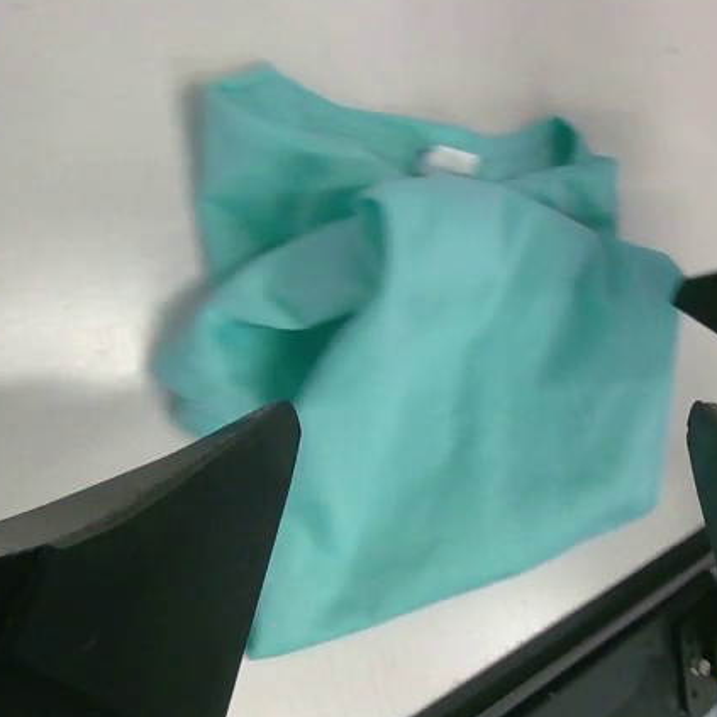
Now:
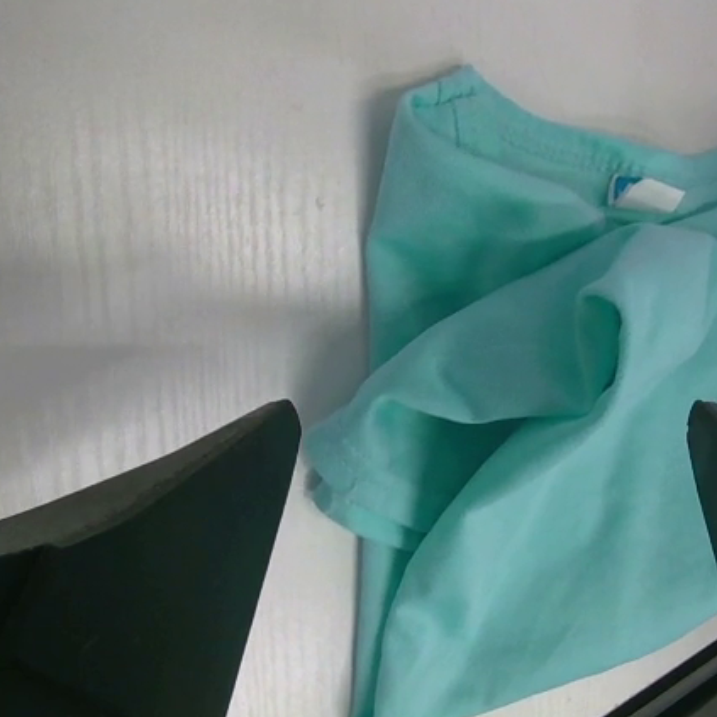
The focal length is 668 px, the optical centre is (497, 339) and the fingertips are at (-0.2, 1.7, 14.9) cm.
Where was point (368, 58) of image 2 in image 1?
[181, 59]
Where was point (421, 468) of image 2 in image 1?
[265, 383]
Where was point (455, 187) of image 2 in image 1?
[260, 147]
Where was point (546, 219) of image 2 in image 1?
[343, 170]
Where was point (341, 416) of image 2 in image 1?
[185, 337]
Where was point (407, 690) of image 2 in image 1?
[282, 600]
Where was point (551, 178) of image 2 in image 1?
[344, 140]
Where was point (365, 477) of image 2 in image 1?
[212, 389]
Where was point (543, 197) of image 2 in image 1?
[337, 153]
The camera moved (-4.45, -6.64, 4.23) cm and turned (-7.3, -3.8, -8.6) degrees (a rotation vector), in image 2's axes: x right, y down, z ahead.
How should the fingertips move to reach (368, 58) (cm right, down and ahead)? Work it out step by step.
Match in image 1: (181, 59)
Lens distortion: small
With the camera's turn undone = (181, 59) rotated by (7.3, 3.8, 8.6) degrees = (267, -81)
Disparity in y = -81 - 58 = -139 px
Pixels from centre = -81 - 339 = -420 px
Depth = (focal length * move down - pixels from centre * move ahead) / disparity = (668 * (-6.64) - (-420) * 4.23) / (-139) = (-4435.52 - (-1776.6)) / (-139) = -2658.92 / (-139) = 19.1 cm
Right of the camera = (x - centre x) * depth / focal length = (368 - 497) * 19.1 / 668 = -3.7 cm
Down from the camera = (y - centre y) * depth / focal length = (58 - 339) * 19.1 / 668 = -8.0 cm
Offset = (right, down, depth) - fingertips = (-3.7, -8.0, 19.1) - (-0.2, 1.7, 14.9) = (-3.5, -9.7, 4.2) cm
Is that point where the fingertips would close? no
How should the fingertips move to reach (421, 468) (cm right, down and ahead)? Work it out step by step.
Match in image 1: (265, 383)
Lens distortion: small
With the camera's turn undone = (265, 383) rotated by (7.3, 3.8, 8.6) degrees = (315, 267)
Disparity in y = 267 - 468 = -201 px
Pixels from centre = 267 - 339 = -72 px
Depth = (focal length * move down - pixels from centre * move ahead) / disparity = (668 * (-6.64) - (-72) * 4.23) / (-201) = (-4435.52 - (-304.56)) / (-201) = -4130.96 / (-201) = 20.6 cm
Right of the camera = (x - centre x) * depth / focal length = (421 - 497) * 20.6 / 668 = -2.3 cm
Down from the camera = (y - centre y) * depth / focal length = (468 - 339) * 20.6 / 668 = 4.0 cm
Offset = (right, down, depth) - fingertips = (-2.3, 4.0, 20.6) - (-0.2, 1.7, 14.9) = (-2.1, 2.3, 5.7) cm
Is that point where the fingertips would close? no
